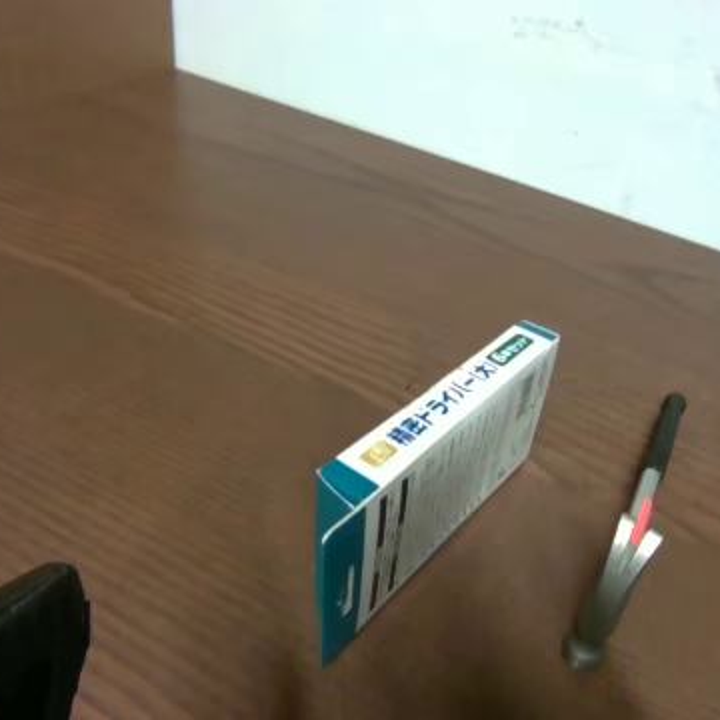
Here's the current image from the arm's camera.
Input: Before grasping the box @ (421, 471), does the gripper need to go left? (Y/N)
Output: Y
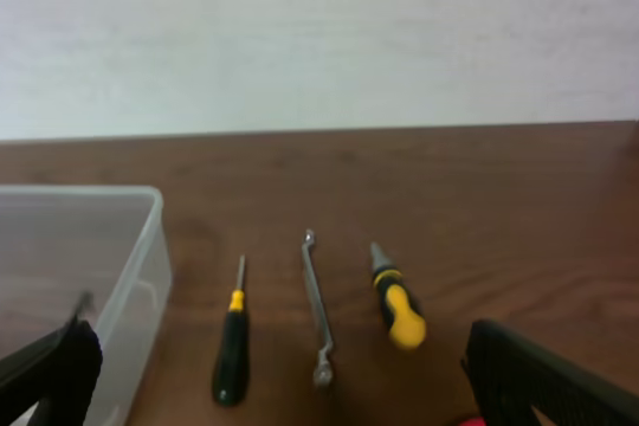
Input: Before grasping the screwdriver @ (399, 307), does the gripper need to go left? (Y/N)
Output: N
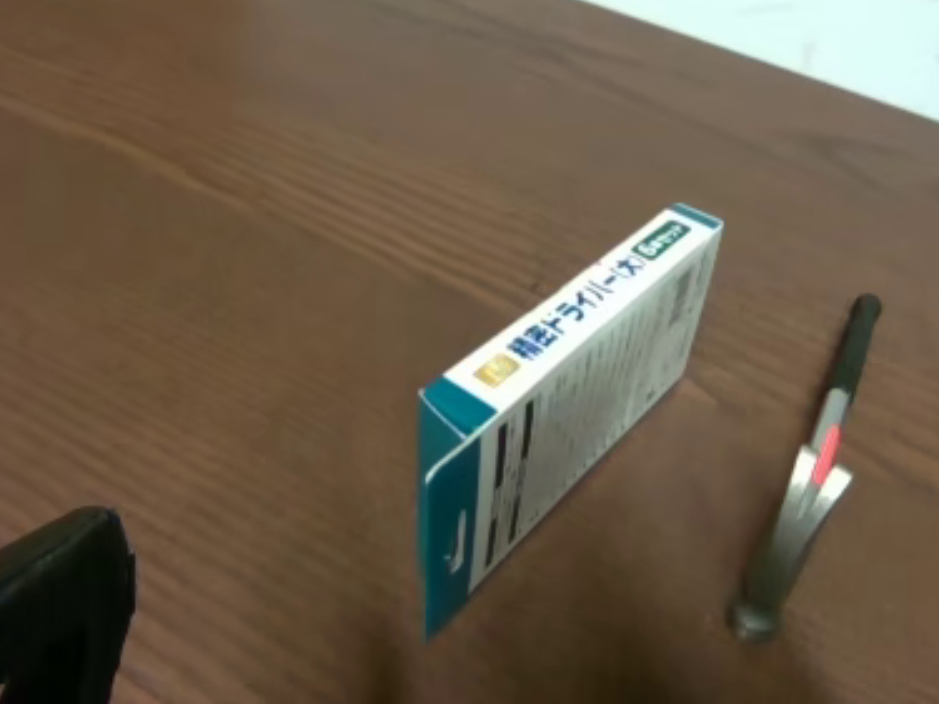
Input: Before grasping the box @ (527, 412), does the gripper need to go left? (Y/N)
Output: Y
